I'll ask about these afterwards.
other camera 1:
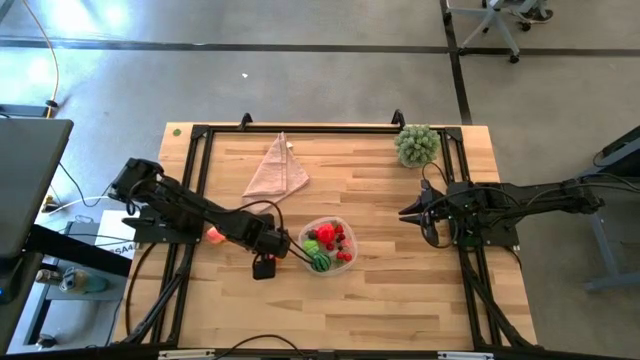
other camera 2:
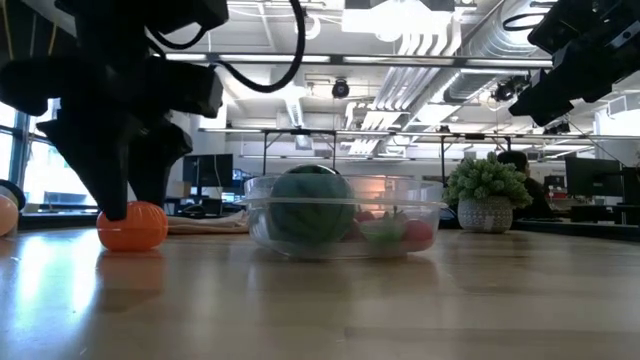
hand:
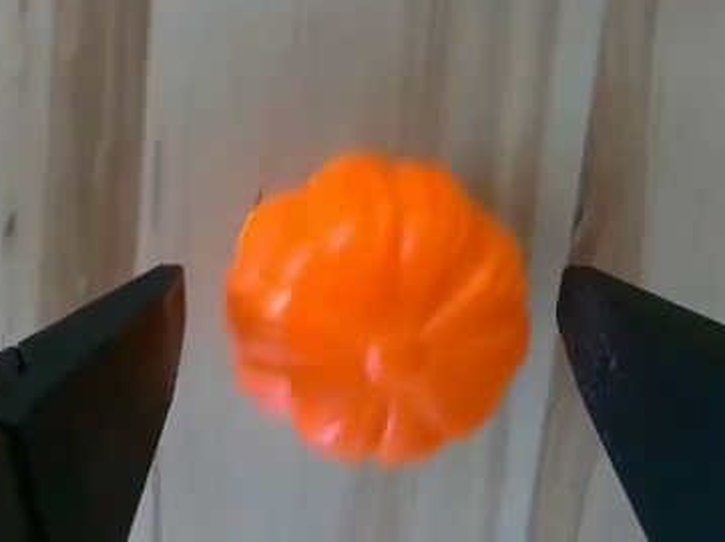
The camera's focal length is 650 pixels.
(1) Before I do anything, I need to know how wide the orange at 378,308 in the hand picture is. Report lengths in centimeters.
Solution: Around 5.0 cm.
